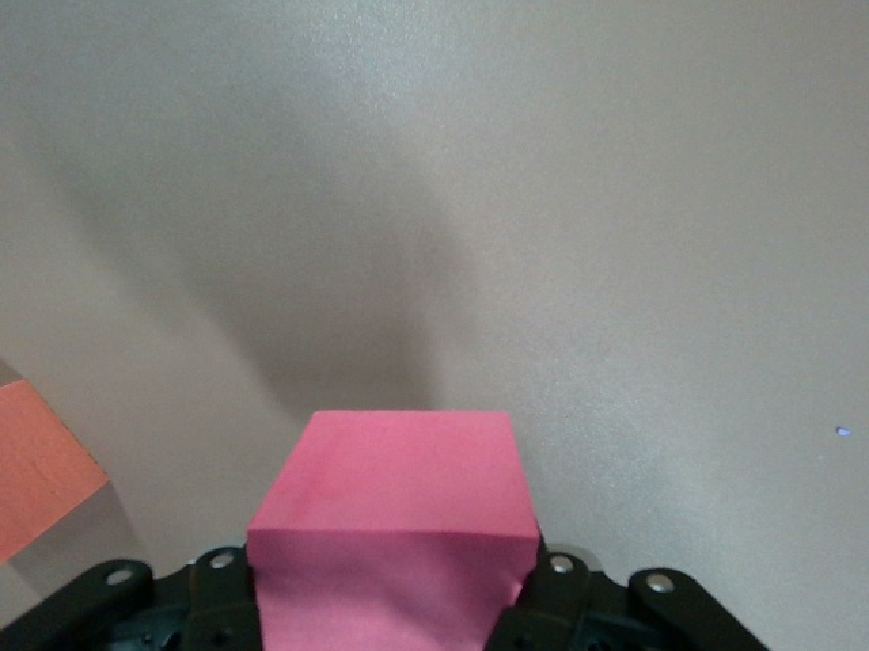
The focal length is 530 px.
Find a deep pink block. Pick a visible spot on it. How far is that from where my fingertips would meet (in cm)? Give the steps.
Where the fingertips would meet: pixel (405, 530), depth ≈ 16.4 cm
Deep pink block: pixel (394, 536), depth ≈ 11.1 cm
Forward = object depth - fingertip depth = 11.1 - 16.4 = -5.3 cm
Right of the fingertips ≈ 0.1 cm
Down from the fingertips ≈ -1.9 cm
Straight-line distance = √(forward² + right² + down²) = √((-5.3)² + 0.1² + (-1.9)²) = 5.6 cm
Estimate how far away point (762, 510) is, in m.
0.24
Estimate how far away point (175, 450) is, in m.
0.24
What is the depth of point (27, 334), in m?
0.23
